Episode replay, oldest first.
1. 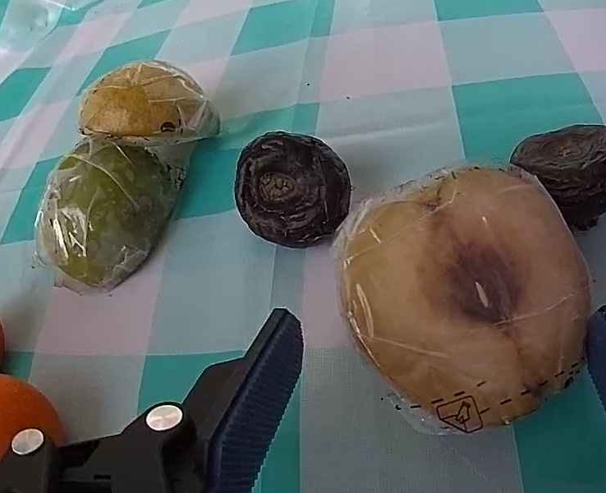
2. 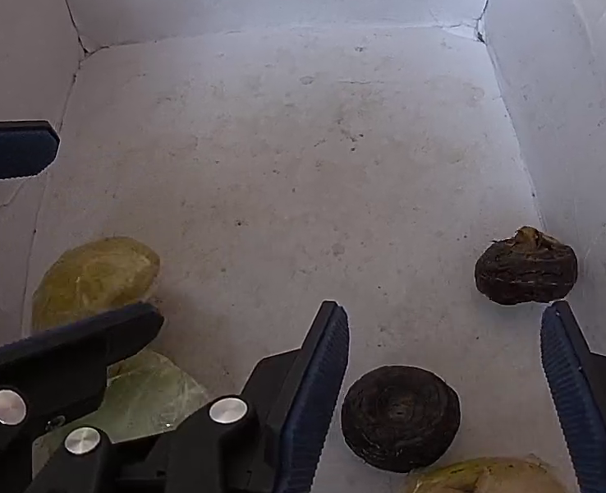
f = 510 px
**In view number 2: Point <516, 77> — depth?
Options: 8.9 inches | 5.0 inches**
8.9 inches

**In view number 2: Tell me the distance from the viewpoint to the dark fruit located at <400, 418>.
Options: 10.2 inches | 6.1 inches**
6.1 inches

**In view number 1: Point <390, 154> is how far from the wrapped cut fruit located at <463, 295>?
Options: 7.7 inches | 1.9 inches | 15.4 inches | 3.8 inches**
3.8 inches

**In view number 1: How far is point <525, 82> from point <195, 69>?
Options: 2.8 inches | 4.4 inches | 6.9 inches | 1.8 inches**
6.9 inches

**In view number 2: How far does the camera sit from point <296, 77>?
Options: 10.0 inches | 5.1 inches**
10.0 inches

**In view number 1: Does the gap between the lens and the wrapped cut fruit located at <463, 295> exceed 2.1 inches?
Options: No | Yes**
Yes

